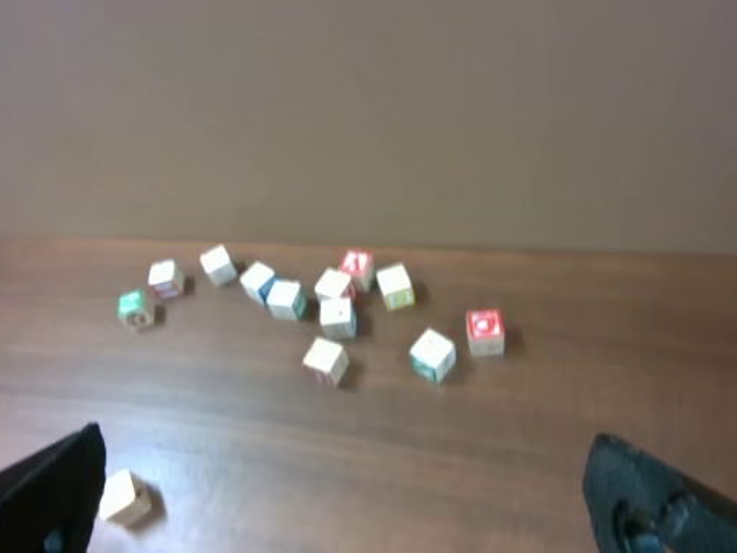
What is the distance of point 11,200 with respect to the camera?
2.183 feet

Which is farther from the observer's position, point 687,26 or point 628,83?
point 628,83

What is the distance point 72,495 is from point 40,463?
0.036 feet

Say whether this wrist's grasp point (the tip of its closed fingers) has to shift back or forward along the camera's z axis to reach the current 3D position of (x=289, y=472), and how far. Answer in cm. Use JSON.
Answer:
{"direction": "forward", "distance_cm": 33.3}

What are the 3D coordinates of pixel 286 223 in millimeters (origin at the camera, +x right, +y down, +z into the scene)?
(-98, -63, 590)

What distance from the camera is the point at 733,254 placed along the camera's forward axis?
49.5 centimetres

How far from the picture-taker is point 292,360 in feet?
1.649

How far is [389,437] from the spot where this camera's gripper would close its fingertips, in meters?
0.355

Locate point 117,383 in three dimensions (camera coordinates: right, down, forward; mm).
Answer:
(-270, 115, 521)

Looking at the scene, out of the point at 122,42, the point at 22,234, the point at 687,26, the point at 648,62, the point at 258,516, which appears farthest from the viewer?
the point at 22,234

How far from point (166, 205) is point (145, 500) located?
343 mm

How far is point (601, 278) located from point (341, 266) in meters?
0.261

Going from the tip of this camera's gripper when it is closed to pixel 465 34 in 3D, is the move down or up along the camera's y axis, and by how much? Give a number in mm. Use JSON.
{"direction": "up", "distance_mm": 218}

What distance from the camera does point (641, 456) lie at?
83 mm

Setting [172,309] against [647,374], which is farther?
[172,309]

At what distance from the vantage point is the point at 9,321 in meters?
0.615

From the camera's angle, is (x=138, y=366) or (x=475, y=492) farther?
(x=138, y=366)

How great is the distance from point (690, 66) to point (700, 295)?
21.3 centimetres

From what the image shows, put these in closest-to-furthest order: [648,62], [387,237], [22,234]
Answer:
[648,62] → [387,237] → [22,234]

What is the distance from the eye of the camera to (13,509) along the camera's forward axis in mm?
67

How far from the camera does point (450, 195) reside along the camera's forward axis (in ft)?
1.666

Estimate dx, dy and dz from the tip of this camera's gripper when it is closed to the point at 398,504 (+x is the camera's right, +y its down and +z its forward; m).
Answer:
(0.028, 0.147, 0.302)

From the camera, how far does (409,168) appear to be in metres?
0.491

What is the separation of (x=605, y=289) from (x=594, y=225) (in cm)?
6.4

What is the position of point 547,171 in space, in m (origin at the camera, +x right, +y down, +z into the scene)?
(0.163, -0.096, 0.462)

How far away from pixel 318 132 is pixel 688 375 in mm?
389

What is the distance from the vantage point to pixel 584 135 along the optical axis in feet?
1.403
